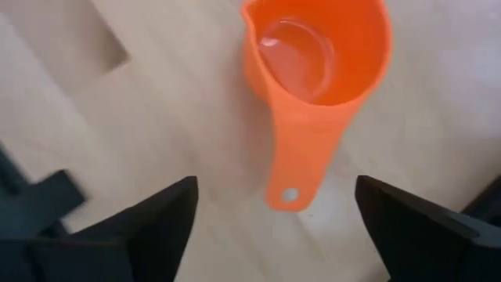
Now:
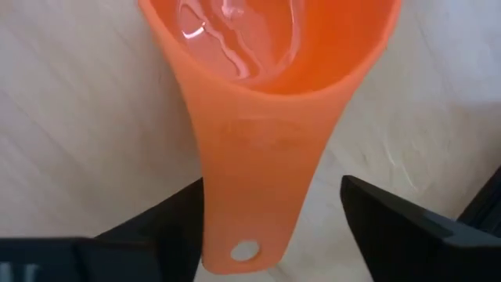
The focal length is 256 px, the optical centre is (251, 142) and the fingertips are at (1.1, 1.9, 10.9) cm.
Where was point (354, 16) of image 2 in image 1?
[360, 63]
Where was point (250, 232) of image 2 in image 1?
[295, 183]
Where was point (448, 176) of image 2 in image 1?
[443, 187]
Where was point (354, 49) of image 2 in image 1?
[359, 83]
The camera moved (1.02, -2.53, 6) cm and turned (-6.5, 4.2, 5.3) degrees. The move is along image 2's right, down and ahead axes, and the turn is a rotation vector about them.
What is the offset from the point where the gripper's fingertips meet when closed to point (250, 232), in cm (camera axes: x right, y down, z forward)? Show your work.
Match in image 1: (295, 183)
Lens distortion: small
With the camera's turn undone = (295, 183) rotated by (6.5, -4.2, -5.3) degrees = (278, 150)
Disparity in y = 150 − 232 = -82 px
Pixels from centre = 150 − 142 = 8 px
Depth = (focal length × move down − pixels from centre × move ahead) / disparity = (256 × (-2.53) − 8 × 6) / (-82) = (-647.68 − 48) / (-82) = -695.68 / (-82) = 8.5 cm
Right of the camera = (x − centre x) × depth / focal length = (250 − 251) × 8.5 / 256 = 0.0 cm
Down from the camera = (y − centre y) × depth / focal length = (232 − 142) × 8.5 / 256 = 3.0 cm
Offset = (right, down, depth) − fingertips = (0.0, 3.0, 8.5) − (1.1, 1.9, 10.9) = (-1.1, 1.1, -2.4) cm
If I closed now, would that point be between the fingertips? maybe
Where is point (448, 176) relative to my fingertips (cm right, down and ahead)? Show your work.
Match in image 1: (443, 187)
Lens distortion: small
With the camera's turn undone = (443, 187) rotated by (6.5, -4.2, -5.3) degrees = (415, 140)
Disparity in y = 140 − 176 = -36 px
Pixels from centre = 140 − 142 = -2 px
Depth = (focal length × move down − pixels from centre × move ahead) / disparity = (256 × (-2.53) − (-2) × 6) / (-36) = (-647.68 − (-12)) / (-36) = -635.68 / (-36) = 17.7 cm
Right of the camera ≈ 13.8 cm
Down from the camera ≈ 2.4 cm
Offset = (right, down, depth) − fingertips = (13.8, 2.4, 17.7) − (1.1, 1.9, 10.9) = (12.7, 0.5, 6.8) cm
If I closed now, would that point be between the fingertips? no
